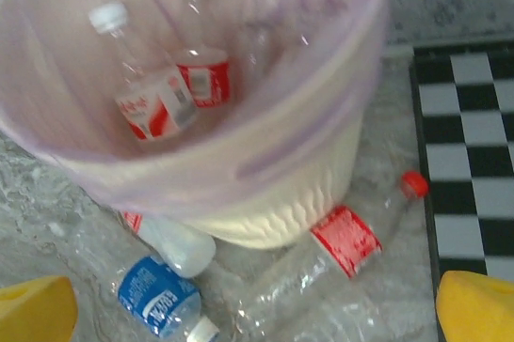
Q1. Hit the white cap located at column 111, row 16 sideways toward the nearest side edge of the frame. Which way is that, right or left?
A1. left

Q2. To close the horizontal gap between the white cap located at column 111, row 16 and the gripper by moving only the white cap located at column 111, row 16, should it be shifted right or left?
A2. right

